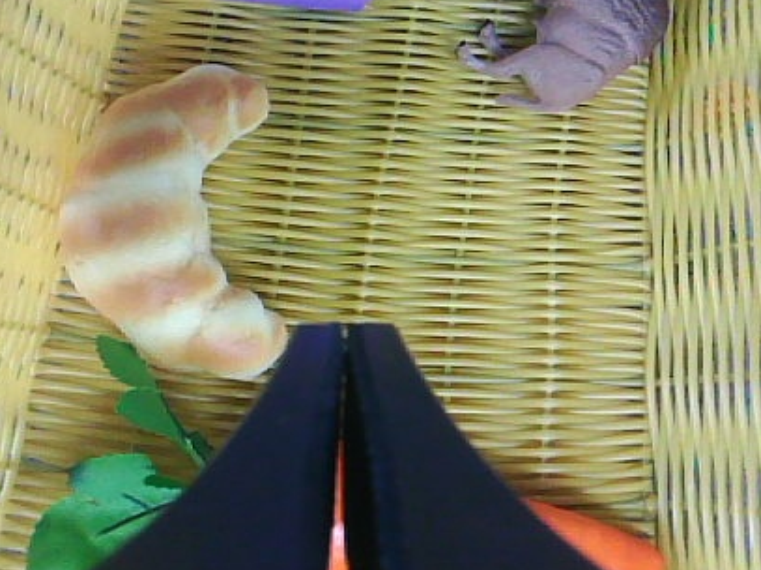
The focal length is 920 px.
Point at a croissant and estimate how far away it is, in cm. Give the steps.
Pixel: (135, 240)
Opposite edges: (157, 84), (179, 369)
Apparent size = sqrt((179 - 157)^2 + (369 - 84)^2) = 286 px
True size ≈ 9.9 cm
Distance = focal length * true size / apparent size = 920 * 9.9 / 286 = 31.8 cm
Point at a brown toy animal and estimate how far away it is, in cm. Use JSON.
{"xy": [604, 19], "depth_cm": 34.7}
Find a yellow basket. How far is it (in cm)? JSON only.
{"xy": [617, 281], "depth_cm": 34.8}
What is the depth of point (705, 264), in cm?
32.9
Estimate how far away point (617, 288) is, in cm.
34.7
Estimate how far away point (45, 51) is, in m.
0.317
